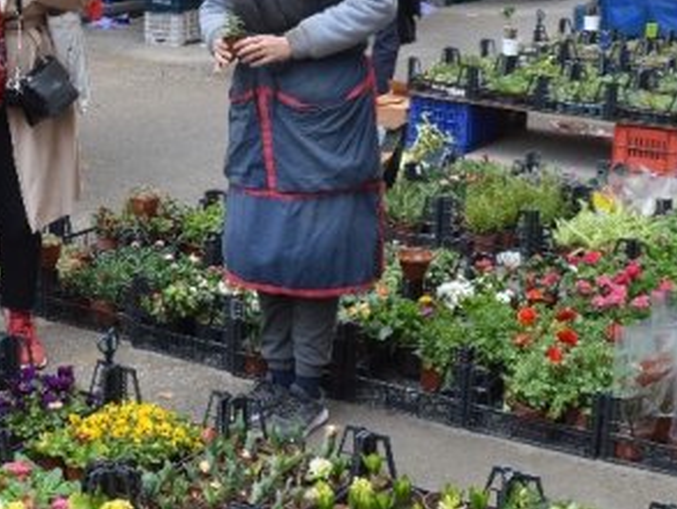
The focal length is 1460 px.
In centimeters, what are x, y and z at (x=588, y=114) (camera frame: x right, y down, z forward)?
(149, -84, 897)

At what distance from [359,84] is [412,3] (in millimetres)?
4710

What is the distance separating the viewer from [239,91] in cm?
491

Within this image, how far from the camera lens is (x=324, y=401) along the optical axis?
5482 millimetres

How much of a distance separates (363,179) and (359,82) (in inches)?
12.7

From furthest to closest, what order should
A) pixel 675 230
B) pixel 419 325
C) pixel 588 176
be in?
pixel 588 176, pixel 675 230, pixel 419 325

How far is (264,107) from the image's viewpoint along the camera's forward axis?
15.9 ft

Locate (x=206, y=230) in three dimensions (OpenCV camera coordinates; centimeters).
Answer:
(-61, -11, 675)

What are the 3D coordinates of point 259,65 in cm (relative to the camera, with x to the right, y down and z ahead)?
(-26, -62, 477)

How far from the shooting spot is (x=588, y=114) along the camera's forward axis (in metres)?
8.97

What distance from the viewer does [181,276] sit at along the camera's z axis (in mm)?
6131

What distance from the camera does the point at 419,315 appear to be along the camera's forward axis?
5.70 meters

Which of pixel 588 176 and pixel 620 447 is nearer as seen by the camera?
pixel 620 447

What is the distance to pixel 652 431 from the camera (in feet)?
17.1

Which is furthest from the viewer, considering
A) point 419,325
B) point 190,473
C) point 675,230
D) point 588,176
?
point 588,176

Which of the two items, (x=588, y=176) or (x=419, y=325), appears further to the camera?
(x=588, y=176)

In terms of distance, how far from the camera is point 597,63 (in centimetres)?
997

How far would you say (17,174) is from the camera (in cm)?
543

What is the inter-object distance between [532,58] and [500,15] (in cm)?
886

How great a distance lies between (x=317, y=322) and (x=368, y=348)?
0.61m

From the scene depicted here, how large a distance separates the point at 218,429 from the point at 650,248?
2.40 m

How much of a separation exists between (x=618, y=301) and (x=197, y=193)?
355 cm

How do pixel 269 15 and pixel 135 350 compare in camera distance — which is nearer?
pixel 269 15
